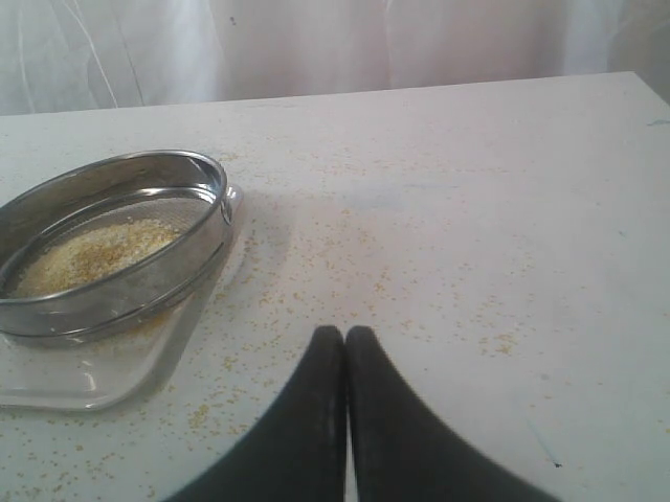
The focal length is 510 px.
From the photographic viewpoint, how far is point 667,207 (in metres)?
0.41

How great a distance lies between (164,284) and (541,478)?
0.26m

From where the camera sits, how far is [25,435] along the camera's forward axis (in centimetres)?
30.8

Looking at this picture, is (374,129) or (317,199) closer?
(317,199)

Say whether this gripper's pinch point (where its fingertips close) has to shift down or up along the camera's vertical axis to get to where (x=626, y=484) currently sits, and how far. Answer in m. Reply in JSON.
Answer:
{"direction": "down", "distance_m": 0.084}

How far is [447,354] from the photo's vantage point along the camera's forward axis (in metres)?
0.32

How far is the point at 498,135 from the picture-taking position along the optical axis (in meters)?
0.55

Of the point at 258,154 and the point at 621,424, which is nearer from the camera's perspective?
the point at 621,424

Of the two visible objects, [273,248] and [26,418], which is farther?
[273,248]

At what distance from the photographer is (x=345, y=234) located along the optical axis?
437 mm

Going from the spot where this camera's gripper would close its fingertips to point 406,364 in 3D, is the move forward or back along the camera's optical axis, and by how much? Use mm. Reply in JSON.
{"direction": "forward", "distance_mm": 194}

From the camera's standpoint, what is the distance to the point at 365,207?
1.538 feet

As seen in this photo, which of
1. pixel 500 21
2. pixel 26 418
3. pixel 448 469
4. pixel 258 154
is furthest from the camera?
pixel 500 21

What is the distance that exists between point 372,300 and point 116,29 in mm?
632

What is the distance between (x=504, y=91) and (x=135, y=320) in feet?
1.70

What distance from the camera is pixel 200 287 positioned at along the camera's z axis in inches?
15.45

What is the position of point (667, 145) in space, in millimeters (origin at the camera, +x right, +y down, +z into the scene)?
(315, -80, 492)

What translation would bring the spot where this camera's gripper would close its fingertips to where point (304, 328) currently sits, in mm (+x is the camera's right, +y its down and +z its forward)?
(-22, 34, 231)

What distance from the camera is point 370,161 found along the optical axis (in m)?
0.54

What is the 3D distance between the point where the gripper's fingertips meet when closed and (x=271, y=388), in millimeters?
206

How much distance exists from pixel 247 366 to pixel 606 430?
205 mm

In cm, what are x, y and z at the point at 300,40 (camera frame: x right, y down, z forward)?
(-4.6, -26.7, 72.9)

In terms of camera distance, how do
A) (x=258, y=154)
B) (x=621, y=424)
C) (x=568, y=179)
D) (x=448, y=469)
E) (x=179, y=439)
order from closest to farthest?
(x=448, y=469), (x=621, y=424), (x=179, y=439), (x=568, y=179), (x=258, y=154)

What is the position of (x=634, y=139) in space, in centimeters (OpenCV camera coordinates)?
(29.4, -8.8, 50.9)

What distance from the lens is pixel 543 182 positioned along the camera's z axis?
1.524 ft

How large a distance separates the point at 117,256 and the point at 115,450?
0.535ft

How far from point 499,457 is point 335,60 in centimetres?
60.2
